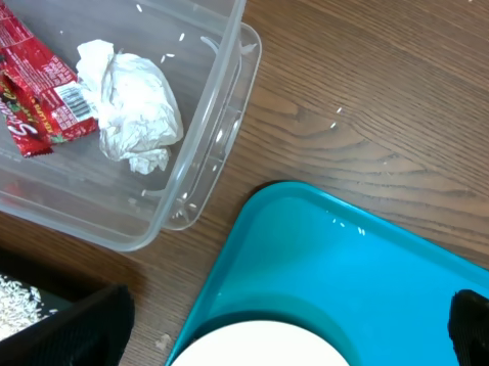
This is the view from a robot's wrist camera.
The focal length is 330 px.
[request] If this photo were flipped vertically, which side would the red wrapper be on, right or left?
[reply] left
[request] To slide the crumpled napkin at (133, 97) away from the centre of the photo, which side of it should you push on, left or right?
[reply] right
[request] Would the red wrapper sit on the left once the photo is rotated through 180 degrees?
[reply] no
